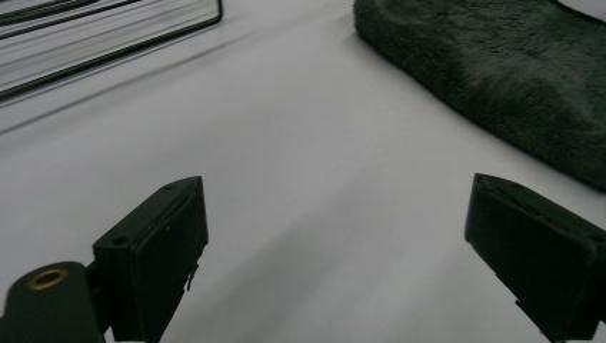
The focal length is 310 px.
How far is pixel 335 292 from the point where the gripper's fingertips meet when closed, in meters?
0.051

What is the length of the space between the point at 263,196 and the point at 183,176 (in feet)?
0.143

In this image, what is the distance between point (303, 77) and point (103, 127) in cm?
12.5

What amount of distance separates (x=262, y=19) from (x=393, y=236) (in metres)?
0.190

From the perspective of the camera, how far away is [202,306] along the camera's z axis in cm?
13.0

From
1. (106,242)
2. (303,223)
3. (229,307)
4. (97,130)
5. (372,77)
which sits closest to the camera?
(106,242)

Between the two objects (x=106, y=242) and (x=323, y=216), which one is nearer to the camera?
(x=106, y=242)

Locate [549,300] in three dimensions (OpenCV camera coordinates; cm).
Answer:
(5.4, 2.8, 6.7)

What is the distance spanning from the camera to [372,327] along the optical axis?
130mm

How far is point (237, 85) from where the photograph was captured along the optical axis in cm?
20.0

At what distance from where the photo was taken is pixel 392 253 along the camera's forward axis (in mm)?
148

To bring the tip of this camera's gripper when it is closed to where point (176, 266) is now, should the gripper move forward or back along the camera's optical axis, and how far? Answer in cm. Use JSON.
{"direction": "back", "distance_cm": 3.9}

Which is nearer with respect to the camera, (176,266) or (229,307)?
(176,266)

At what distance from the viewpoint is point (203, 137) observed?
6.96 inches

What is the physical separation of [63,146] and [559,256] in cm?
21.3

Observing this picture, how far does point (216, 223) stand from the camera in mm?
150

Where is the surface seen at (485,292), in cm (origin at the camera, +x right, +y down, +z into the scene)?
(8.3, 5.5, 14.1)

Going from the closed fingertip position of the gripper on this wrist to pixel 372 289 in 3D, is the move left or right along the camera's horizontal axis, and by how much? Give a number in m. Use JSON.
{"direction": "right", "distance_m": 0.021}

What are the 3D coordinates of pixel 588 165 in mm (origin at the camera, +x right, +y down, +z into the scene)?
(157, -4, 170)

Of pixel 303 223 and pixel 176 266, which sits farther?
pixel 303 223

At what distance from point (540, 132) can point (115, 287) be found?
8.50 inches

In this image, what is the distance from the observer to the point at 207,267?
0.455ft

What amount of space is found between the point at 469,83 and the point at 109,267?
20.8cm

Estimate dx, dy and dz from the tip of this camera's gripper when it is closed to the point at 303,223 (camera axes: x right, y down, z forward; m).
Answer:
(-0.009, 0.018, 0.040)

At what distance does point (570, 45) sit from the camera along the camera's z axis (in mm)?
216

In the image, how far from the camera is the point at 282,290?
13.6 centimetres

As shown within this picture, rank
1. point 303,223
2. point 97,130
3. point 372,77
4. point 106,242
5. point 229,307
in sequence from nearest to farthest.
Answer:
point 106,242 → point 229,307 → point 303,223 → point 97,130 → point 372,77
